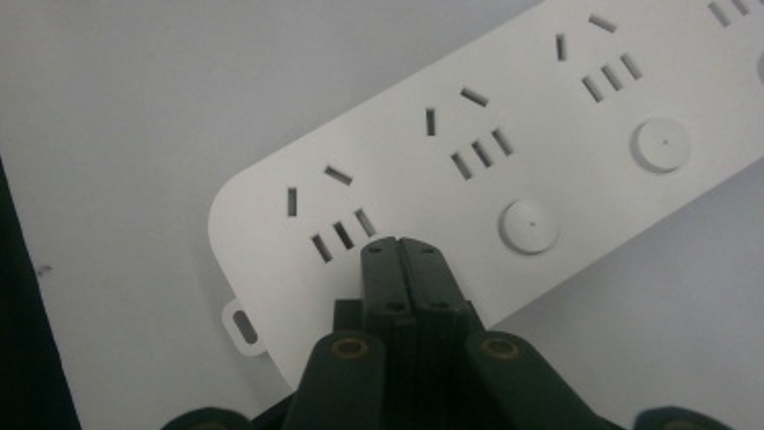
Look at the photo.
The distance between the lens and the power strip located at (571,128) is 11.8cm.
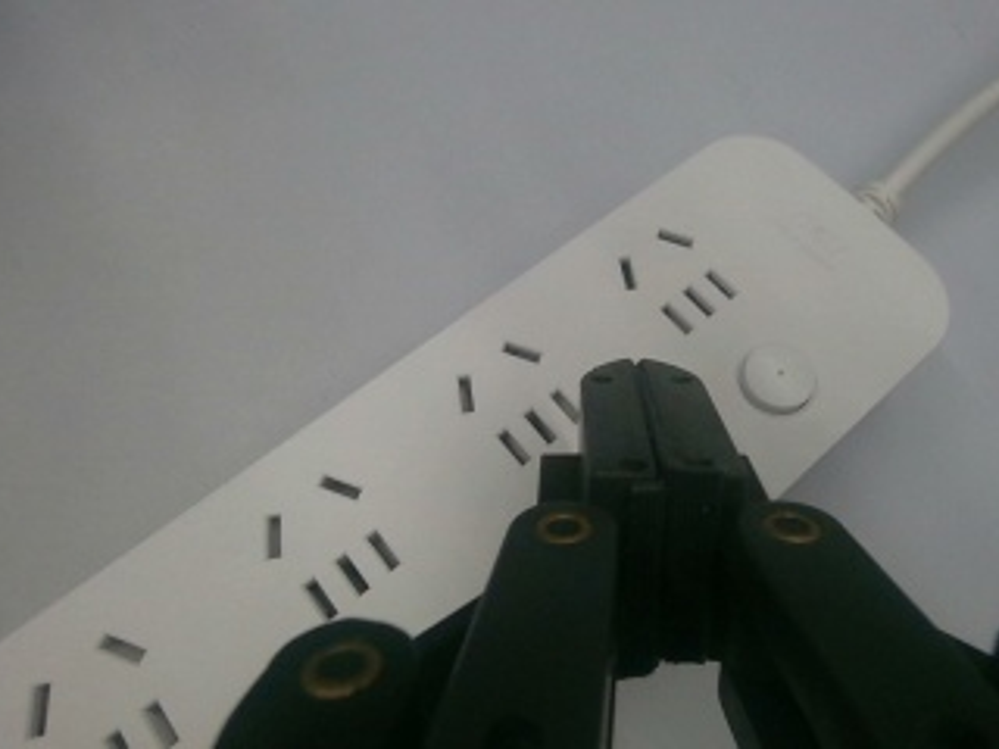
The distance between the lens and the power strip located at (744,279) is 14.1cm.
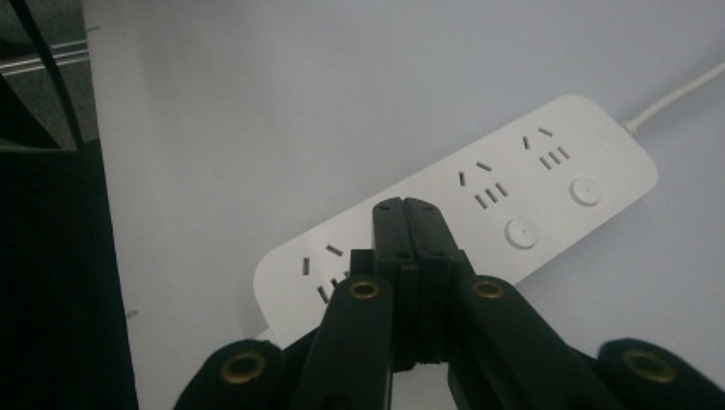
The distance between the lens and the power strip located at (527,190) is 17.8cm.
